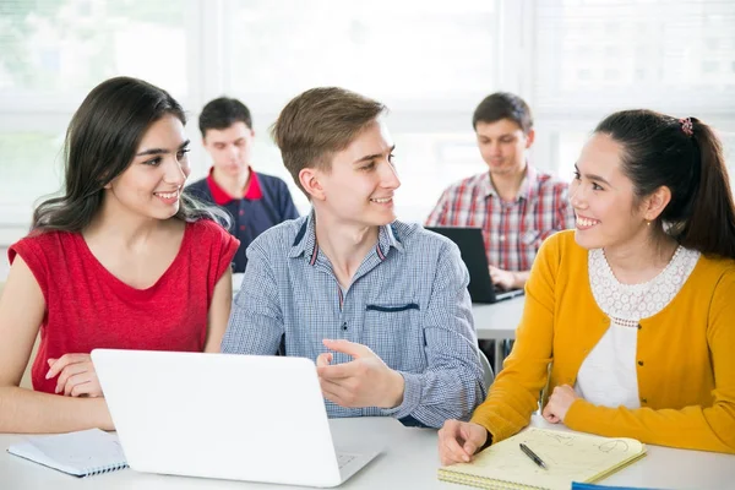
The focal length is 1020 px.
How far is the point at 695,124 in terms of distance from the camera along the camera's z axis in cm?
215

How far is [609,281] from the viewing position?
2.20 meters

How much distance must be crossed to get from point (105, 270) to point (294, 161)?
0.50 metres

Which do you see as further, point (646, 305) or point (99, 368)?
point (646, 305)

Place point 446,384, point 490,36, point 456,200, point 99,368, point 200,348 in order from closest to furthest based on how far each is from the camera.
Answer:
point 99,368 → point 446,384 → point 200,348 → point 456,200 → point 490,36

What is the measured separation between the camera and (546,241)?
2.29 metres

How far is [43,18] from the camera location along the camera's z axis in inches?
216

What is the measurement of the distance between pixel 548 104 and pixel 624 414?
142 inches

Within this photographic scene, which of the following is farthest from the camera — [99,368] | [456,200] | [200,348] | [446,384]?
[456,200]

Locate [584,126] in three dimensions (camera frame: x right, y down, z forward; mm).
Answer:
(1140, -620, 5328)

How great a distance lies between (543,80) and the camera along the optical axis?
5.31 metres

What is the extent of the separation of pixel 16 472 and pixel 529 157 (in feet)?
13.2

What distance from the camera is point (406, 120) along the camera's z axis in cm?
543

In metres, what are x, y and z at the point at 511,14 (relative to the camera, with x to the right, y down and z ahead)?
(0.75, -1.20, 5.28)

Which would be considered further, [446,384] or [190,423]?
[446,384]

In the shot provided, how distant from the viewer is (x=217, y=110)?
461 cm

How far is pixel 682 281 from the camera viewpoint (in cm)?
213

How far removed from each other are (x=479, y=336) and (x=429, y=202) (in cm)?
242

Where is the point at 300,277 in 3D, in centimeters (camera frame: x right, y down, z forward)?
(-15, 7, 222)

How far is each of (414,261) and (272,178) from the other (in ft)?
8.83

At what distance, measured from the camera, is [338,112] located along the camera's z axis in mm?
2166

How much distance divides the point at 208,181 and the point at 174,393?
3.16 meters

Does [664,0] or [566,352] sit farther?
[664,0]
